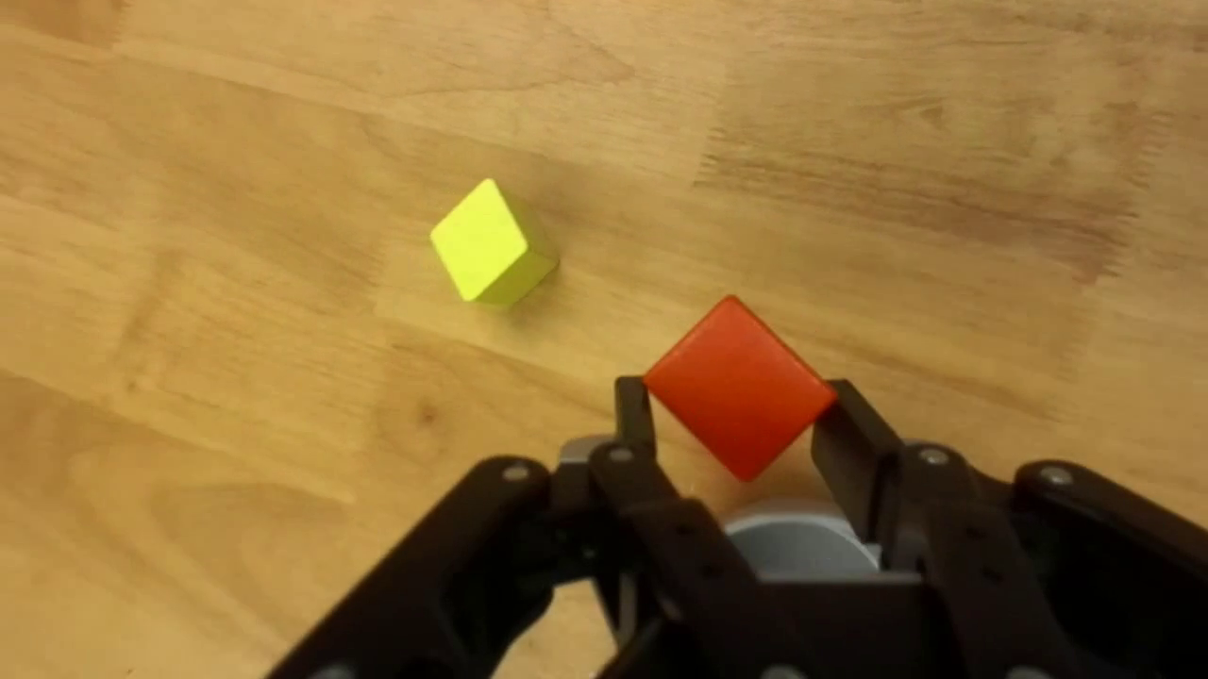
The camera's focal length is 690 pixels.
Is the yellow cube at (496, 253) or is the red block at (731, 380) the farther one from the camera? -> The yellow cube
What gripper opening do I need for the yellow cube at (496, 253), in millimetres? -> Approximately 39 millimetres
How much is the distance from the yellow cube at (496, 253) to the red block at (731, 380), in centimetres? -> Approximately 10.4 centimetres
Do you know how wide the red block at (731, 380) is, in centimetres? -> Approximately 3.2 centimetres
